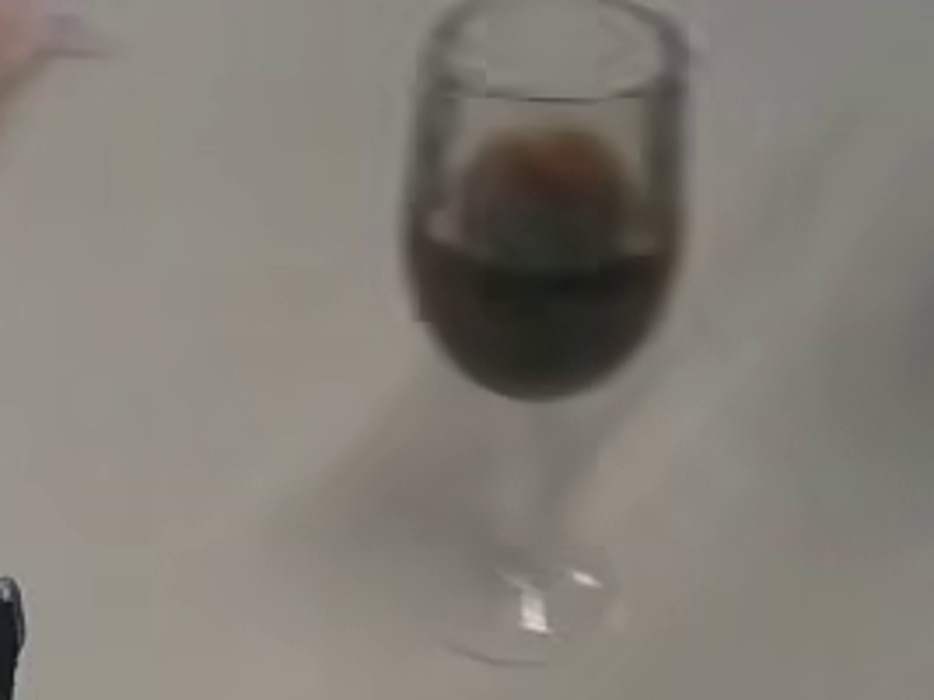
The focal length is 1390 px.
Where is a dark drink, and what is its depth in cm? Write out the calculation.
Location: (540, 271)
Edges: (452, 357), (630, 178)
Size in the image = sqrt((630 - 452)^2 + (357 - 178)^2) = 252 px
True size ≈ 6.1 cm
Depth = focal length * true size / size in the image = 1390 * 6.1 / 252 = 33.6 cm
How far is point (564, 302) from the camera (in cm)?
32.3
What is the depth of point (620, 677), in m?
0.389
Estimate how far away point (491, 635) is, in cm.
40.0
